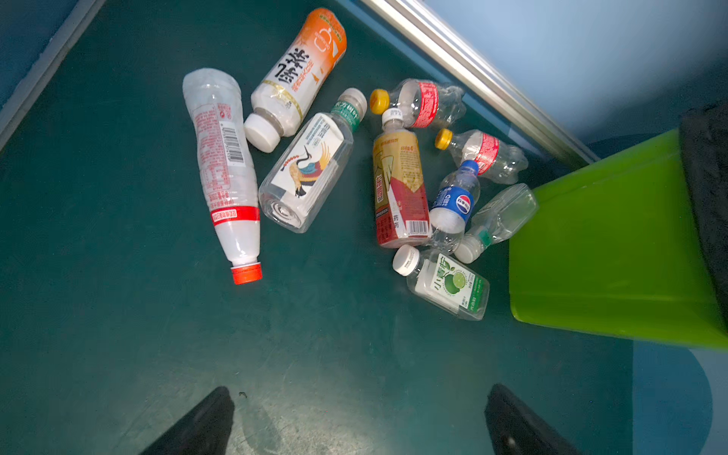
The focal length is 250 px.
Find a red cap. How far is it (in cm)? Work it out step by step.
Pixel: (246, 273)
Edge pixels: (233, 276), (261, 270)
Apparent size = √((261 - 233)² + (276 - 270)²) = 29 px
Physical size ≈ 2.9 cm
Distance from the camera = focal length × physical size / apparent size = 250 × 2.9 / 29 = 25.0 cm
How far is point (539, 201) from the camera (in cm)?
43.4
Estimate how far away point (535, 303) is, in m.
0.425
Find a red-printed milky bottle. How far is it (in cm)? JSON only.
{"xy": [211, 89], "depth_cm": 25.5}
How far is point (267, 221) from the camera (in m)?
0.319
